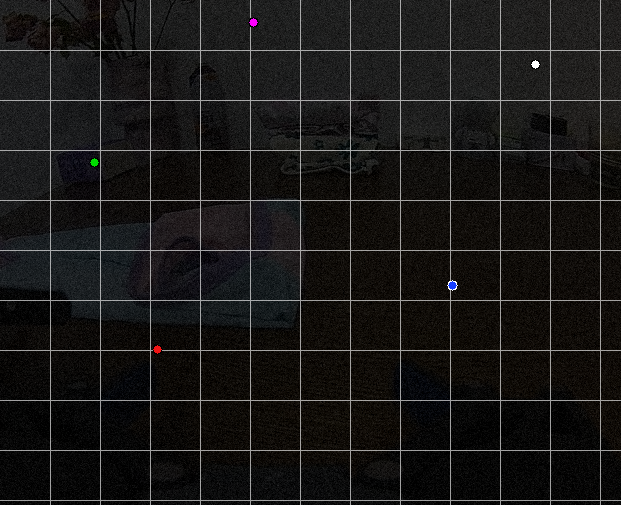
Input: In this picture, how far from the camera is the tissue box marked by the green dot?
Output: 23.5 inches
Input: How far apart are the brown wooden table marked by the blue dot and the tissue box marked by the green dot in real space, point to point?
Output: 24.9 inches
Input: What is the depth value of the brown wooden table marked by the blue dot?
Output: 10.0 inches
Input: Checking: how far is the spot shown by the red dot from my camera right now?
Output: 8.0 inches
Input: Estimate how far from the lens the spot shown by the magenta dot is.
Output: 26.3 inches
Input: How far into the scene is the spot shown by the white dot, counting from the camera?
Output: 22.8 inches
